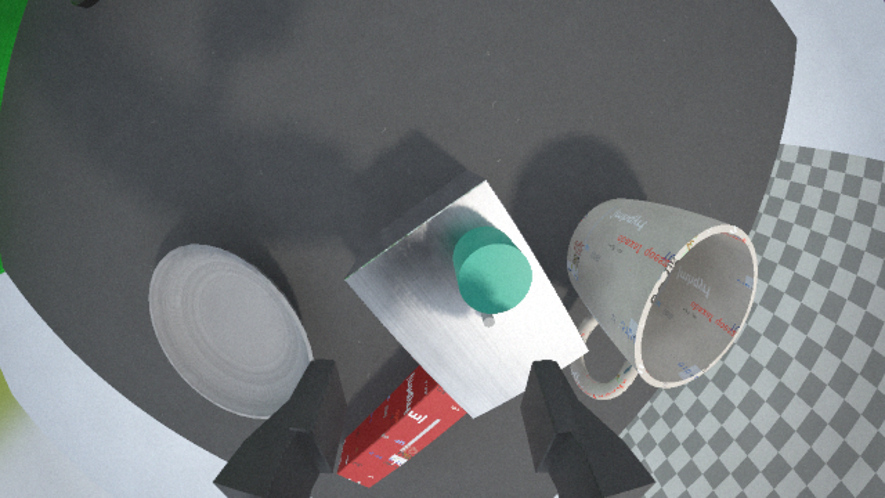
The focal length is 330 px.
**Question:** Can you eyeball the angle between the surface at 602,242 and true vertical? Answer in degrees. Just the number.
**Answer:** 3

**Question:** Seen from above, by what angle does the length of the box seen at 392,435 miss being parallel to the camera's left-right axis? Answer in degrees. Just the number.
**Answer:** 52

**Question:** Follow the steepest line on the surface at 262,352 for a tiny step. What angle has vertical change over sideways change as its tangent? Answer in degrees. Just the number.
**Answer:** 0

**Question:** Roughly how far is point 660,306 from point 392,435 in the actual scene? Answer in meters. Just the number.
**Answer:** 0.21

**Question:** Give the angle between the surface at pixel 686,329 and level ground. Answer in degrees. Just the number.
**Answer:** 89

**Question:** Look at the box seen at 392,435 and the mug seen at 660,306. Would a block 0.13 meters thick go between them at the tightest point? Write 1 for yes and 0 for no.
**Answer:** 0

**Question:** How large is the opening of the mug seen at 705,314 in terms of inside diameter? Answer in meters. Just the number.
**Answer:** 0.08

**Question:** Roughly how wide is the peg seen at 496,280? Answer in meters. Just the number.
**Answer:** 0.03

